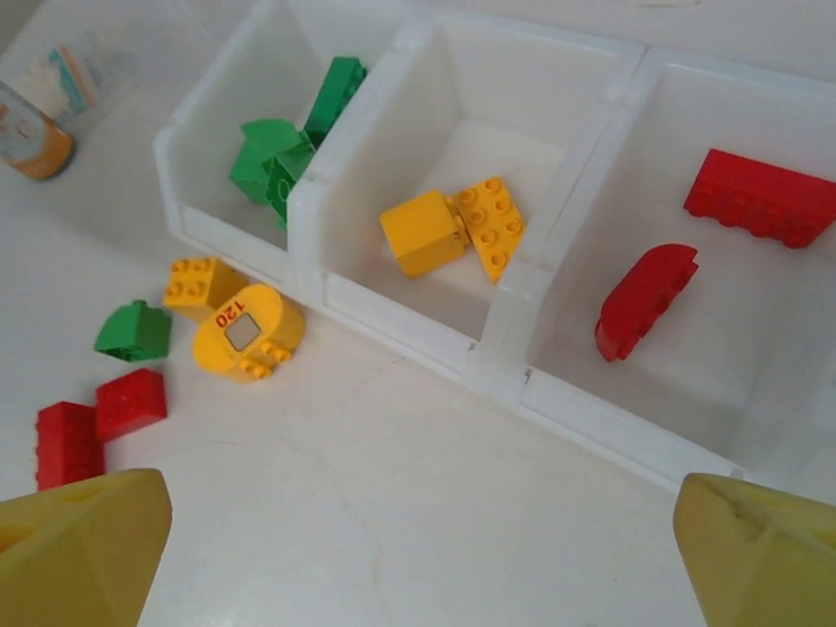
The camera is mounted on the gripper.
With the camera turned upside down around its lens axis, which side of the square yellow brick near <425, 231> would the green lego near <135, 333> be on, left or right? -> right
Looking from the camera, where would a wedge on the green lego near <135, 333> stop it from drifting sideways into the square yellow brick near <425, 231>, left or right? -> right
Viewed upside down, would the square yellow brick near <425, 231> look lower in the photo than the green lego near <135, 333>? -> yes
